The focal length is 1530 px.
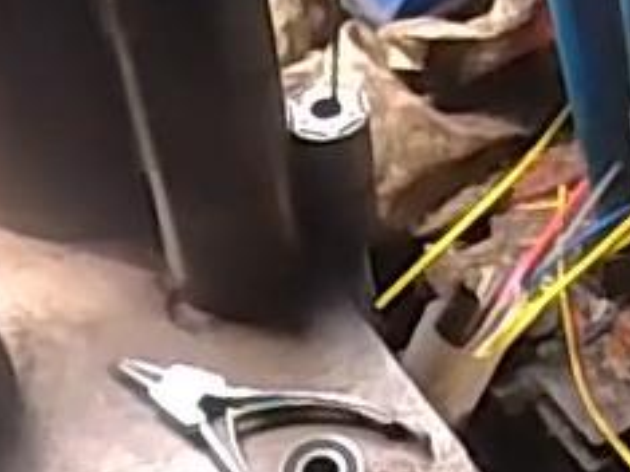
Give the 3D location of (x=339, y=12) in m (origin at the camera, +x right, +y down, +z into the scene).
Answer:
(0.015, -0.135, 0.919)

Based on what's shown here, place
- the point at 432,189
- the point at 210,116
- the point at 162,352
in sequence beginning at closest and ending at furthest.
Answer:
1. the point at 210,116
2. the point at 162,352
3. the point at 432,189

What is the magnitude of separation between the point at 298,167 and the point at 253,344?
8.1 cm

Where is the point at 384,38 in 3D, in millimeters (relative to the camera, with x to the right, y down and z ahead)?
(40, -114, 881)

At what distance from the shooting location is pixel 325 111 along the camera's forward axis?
67.1 centimetres

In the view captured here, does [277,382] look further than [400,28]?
No

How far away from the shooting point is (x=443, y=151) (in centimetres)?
83.8

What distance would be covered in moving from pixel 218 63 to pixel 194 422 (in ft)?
0.500

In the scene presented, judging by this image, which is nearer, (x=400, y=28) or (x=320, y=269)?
(x=320, y=269)

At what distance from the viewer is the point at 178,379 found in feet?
2.124

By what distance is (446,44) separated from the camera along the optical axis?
863 mm

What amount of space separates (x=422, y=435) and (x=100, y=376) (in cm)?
14.3

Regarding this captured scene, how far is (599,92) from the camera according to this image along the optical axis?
2.282 feet

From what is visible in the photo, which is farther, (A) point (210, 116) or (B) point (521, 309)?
(B) point (521, 309)

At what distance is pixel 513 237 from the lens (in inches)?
32.43

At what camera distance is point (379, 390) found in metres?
0.646

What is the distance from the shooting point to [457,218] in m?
0.848

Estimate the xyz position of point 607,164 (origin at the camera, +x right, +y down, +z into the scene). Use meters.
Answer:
(0.140, -0.034, 0.723)

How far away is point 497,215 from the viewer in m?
0.845

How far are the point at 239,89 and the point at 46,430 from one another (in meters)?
0.170

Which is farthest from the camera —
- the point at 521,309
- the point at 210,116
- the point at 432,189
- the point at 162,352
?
the point at 432,189

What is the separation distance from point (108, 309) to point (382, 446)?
146 millimetres

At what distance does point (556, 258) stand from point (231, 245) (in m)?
0.175
